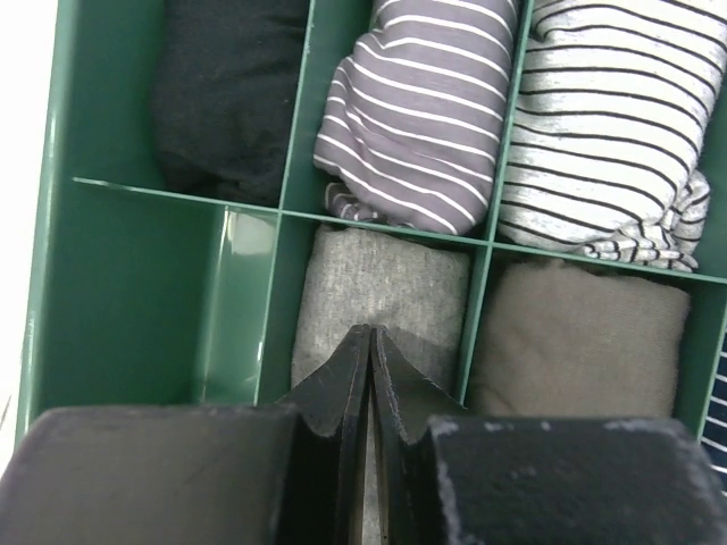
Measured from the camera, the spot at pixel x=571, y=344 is 120 mm away.
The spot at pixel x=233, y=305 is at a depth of 203 mm.
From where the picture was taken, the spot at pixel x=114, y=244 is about 143 mm away.
